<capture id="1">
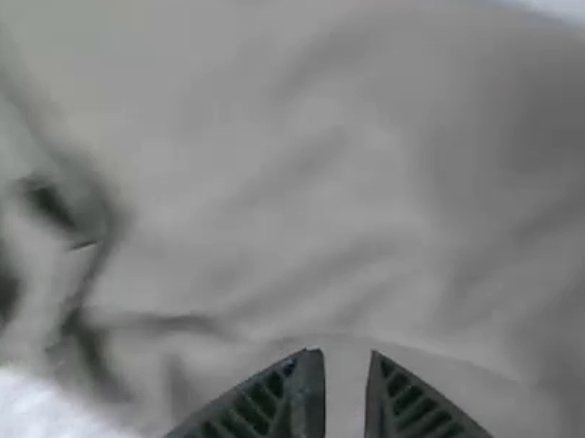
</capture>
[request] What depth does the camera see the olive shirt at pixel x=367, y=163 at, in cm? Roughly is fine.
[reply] About 20cm
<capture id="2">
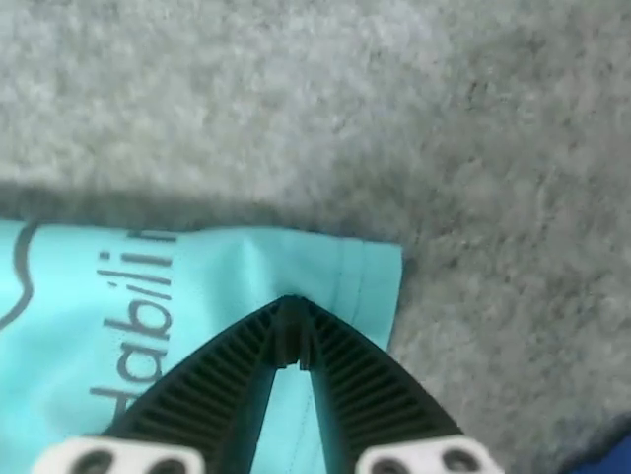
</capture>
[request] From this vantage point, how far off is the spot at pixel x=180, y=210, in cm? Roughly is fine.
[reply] About 13cm
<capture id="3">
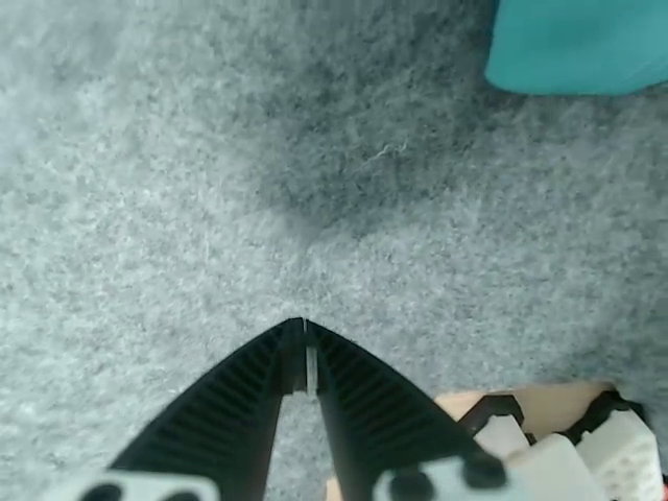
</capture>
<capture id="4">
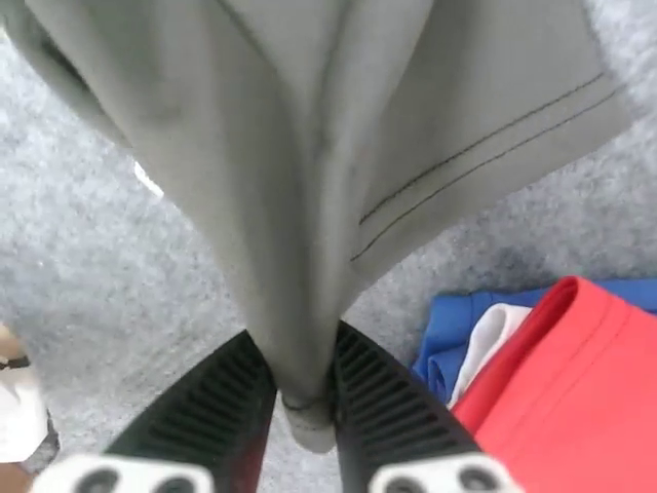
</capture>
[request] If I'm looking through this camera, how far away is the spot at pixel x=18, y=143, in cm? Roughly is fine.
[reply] About 18cm
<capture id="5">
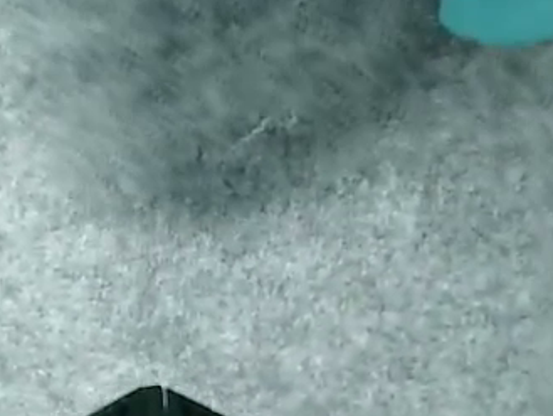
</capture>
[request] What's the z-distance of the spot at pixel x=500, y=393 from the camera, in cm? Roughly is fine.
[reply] About 18cm
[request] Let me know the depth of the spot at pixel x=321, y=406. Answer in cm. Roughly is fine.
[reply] About 17cm
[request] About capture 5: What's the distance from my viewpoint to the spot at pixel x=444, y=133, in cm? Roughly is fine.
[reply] About 15cm
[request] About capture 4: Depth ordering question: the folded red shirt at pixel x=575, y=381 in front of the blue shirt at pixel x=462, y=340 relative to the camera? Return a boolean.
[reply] True
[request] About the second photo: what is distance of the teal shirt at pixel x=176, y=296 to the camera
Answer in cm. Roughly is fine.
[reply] About 12cm
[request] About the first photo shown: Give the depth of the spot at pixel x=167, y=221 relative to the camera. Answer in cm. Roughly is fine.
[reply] About 21cm
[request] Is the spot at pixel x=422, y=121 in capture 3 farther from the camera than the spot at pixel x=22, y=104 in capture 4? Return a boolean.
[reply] False
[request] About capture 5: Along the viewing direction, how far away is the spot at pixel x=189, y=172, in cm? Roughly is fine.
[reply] About 14cm
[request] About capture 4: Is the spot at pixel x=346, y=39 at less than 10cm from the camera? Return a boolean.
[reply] False
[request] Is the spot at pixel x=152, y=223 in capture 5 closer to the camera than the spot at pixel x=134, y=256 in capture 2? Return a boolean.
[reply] False
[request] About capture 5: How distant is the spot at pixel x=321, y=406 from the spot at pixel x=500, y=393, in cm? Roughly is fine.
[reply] About 4cm
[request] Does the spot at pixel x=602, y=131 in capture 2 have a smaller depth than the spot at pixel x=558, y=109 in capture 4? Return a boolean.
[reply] True
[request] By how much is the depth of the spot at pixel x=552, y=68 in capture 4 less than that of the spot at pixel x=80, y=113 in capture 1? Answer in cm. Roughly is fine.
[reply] 5cm
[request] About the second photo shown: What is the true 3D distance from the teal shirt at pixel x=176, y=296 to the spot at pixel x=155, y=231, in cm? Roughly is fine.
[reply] About 2cm
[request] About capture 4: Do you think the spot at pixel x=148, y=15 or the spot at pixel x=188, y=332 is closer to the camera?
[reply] The spot at pixel x=148, y=15
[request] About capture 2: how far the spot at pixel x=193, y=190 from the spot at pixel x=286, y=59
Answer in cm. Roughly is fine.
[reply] About 4cm
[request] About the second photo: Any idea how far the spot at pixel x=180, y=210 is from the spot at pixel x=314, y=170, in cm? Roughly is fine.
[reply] About 4cm
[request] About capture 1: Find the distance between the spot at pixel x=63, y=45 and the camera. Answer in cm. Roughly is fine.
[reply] About 20cm
